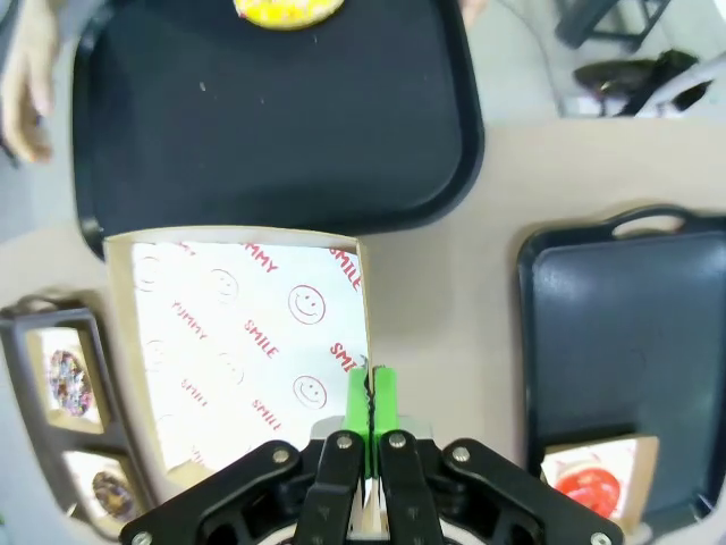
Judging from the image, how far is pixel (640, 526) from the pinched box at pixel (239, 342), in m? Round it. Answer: ~0.54 m
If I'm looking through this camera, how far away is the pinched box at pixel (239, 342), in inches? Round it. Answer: ~6 in
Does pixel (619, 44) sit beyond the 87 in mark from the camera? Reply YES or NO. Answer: NO
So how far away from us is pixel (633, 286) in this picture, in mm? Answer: ~346 mm
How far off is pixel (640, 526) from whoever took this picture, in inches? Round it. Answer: ~15 in
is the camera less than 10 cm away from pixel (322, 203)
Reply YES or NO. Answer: NO
